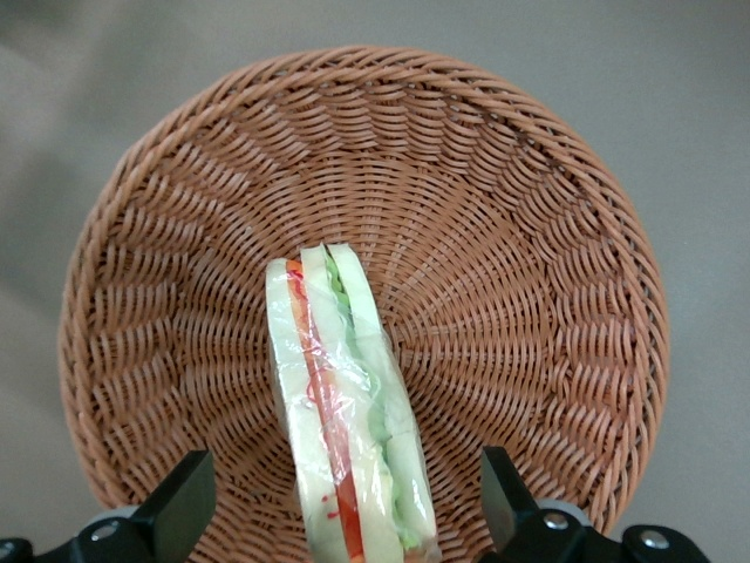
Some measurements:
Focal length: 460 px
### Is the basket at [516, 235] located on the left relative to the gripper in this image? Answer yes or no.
No.

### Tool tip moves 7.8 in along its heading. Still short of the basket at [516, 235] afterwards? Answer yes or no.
No.

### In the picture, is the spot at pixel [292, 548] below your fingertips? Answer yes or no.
Yes.

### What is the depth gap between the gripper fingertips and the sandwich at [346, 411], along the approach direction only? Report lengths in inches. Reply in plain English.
Along where the gripper points, the separation between its tips and the sandwich at [346, 411] is 0.6 in.

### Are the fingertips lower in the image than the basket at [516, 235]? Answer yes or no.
Yes.

